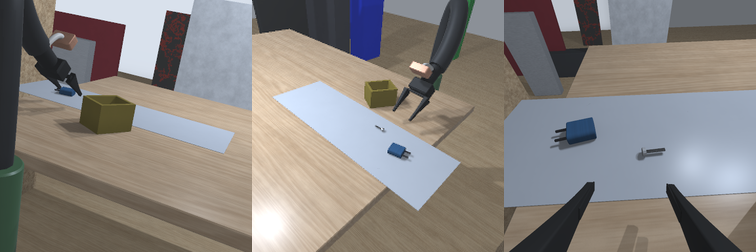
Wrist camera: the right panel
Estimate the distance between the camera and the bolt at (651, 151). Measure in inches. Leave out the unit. 7.7
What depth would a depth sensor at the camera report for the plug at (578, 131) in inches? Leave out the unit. 8.2
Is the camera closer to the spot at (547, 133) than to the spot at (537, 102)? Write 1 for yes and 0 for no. 1
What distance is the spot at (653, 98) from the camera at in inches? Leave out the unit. 11.8
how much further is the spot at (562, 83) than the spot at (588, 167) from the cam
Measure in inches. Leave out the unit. 62.6
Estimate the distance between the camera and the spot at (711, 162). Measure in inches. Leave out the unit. 7.5
